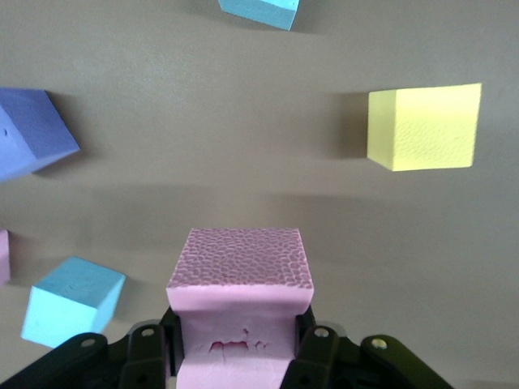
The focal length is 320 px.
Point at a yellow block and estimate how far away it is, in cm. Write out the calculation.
Position in the image: (420, 127)
Edges: (422, 88), (427, 169)
Size in pixels = √((427 − 422)² + (169 − 88)²) = 81 px
True size ≈ 6.0 cm
Depth = focal length × true size / size in pixels = 320 × 6.0 / 81 = 23.7 cm
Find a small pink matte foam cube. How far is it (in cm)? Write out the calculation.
Position in the image: (238, 289)
Edges: (172, 308), (306, 308)
Size in pixels = 306 − 172 = 134 px
True size ≈ 5.9 cm
Depth = focal length × true size / size in pixels = 320 × 5.9 / 134 = 14.1 cm
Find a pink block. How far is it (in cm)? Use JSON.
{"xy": [4, 235], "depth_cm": 32.3}
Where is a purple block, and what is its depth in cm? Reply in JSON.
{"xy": [36, 139], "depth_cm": 25.1}
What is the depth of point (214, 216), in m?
0.319
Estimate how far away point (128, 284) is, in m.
0.343
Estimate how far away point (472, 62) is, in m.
0.275
